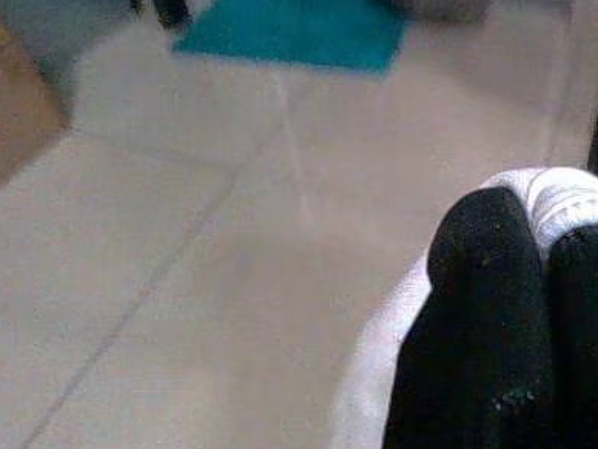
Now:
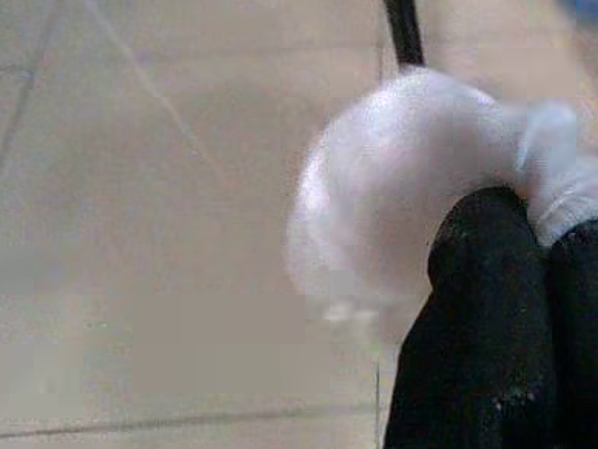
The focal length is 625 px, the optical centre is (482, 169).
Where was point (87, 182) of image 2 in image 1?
[244, 283]
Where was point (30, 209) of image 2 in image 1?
[192, 290]
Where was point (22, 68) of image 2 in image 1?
[231, 169]
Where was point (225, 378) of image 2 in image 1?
out of view
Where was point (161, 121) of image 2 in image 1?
[322, 249]
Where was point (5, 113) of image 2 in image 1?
[204, 202]
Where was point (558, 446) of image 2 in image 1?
on the gripper
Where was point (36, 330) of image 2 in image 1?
[156, 402]
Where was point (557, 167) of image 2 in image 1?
moved
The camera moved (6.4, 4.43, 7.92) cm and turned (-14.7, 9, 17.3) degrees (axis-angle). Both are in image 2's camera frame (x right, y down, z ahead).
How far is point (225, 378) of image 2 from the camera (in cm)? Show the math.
In image 1: out of view, so can't triangulate
Estimated depth ≈ 78.2 cm
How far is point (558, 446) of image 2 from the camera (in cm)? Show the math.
In image 1: it moves with the camera, so can't triangulate
Estimated depth ≈ 6.2 cm
